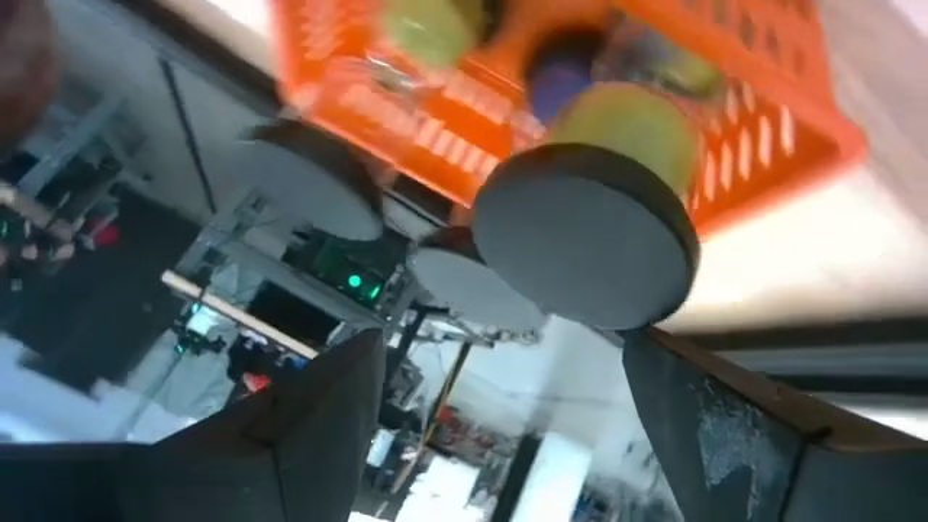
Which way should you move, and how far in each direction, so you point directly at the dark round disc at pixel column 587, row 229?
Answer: Right: 1.4 cm, up: 3.1 cm.
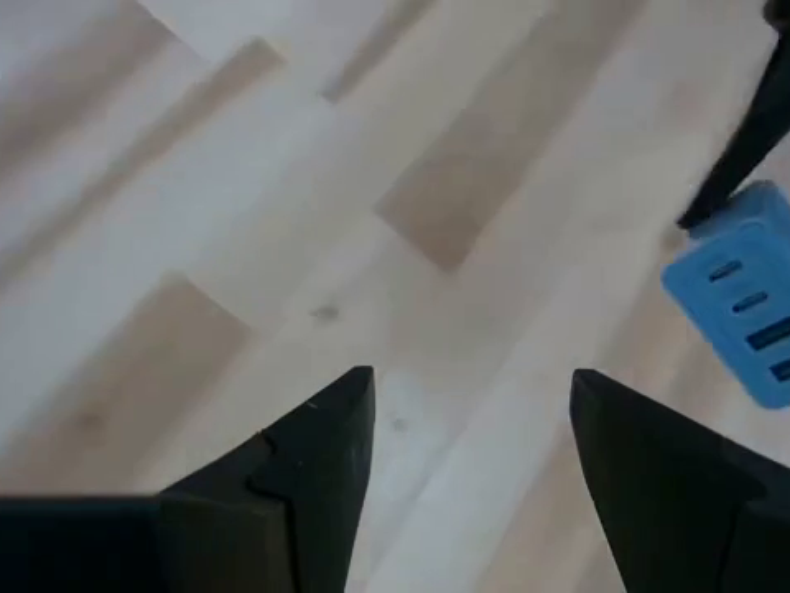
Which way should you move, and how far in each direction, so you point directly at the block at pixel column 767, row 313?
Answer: Right: 7.1 cm, up: 0.8 cm.
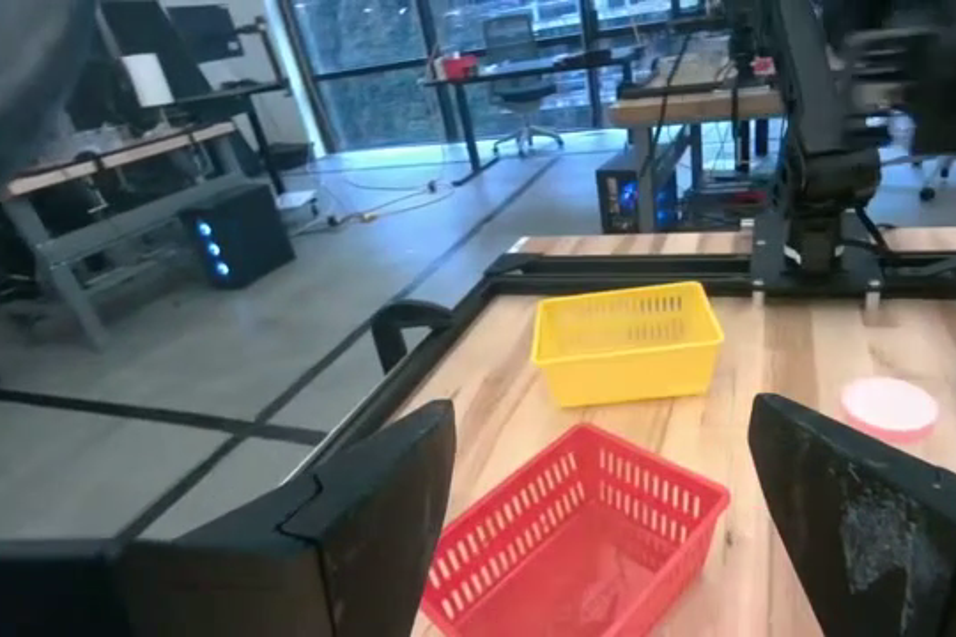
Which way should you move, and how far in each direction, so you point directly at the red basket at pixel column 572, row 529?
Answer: Left: 0.1 cm, down: 19.8 cm.
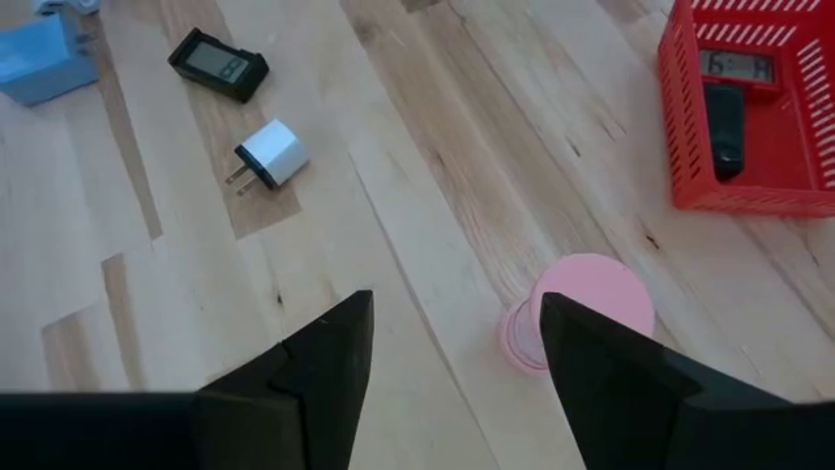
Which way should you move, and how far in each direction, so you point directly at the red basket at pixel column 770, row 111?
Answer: Right: 22.5 cm, up: 3.5 cm.
